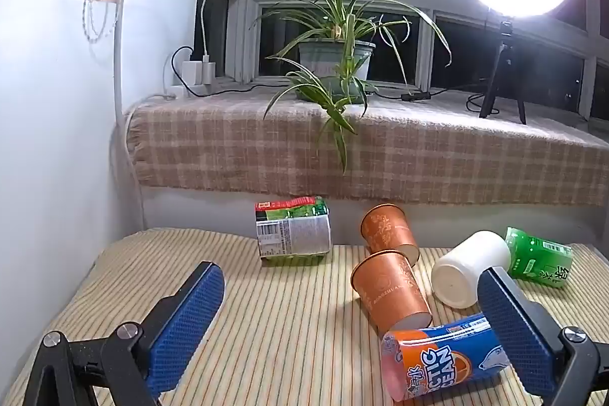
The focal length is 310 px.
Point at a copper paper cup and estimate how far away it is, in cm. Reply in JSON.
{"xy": [384, 282], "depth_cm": 30.5}
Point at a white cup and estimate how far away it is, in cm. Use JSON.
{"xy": [456, 273], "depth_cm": 32.6}
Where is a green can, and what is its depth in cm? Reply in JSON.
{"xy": [543, 261], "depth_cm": 36.5}
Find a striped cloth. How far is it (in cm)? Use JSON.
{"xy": [278, 390], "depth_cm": 22.6}
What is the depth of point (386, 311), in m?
0.285
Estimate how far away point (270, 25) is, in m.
1.104
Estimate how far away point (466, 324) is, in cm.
24.1
